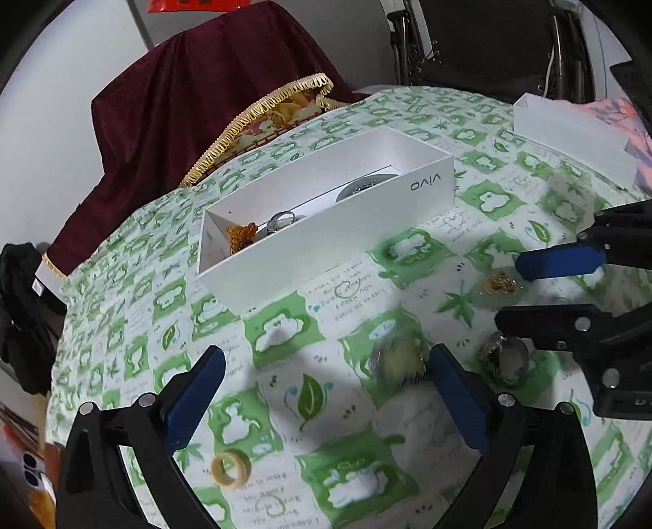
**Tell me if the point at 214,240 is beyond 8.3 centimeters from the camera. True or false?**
True.

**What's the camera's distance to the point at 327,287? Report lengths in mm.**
I'd say 159 millimeters.

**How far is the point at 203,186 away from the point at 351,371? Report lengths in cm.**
That's roughly 40.0 centimeters.

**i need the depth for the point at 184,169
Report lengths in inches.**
Close to 15.2 inches.

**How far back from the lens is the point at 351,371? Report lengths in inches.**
The camera is 4.7 inches from the point at 351,371.

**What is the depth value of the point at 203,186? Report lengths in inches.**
It's roughly 14.9 inches from the lens.

